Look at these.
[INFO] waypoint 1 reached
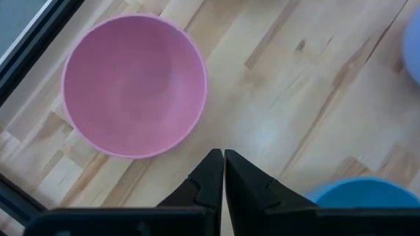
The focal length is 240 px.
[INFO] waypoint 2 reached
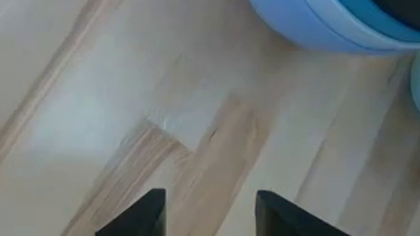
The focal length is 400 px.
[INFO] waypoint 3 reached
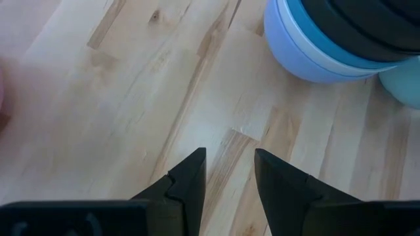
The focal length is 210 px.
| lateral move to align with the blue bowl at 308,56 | 74 mm to the right. |
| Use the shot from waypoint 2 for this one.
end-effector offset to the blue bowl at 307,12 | 55 mm to the right, 48 mm up and 111 mm forward. |
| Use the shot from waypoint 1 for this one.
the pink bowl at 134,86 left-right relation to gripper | Left. |
